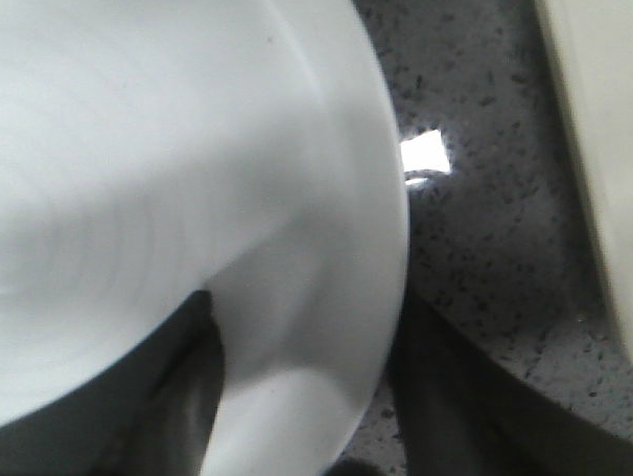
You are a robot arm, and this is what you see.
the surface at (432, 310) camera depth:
108 mm
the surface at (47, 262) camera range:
112 mm
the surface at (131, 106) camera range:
105 mm
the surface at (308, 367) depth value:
118 mm
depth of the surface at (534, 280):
123 mm
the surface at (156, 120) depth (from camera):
106 mm
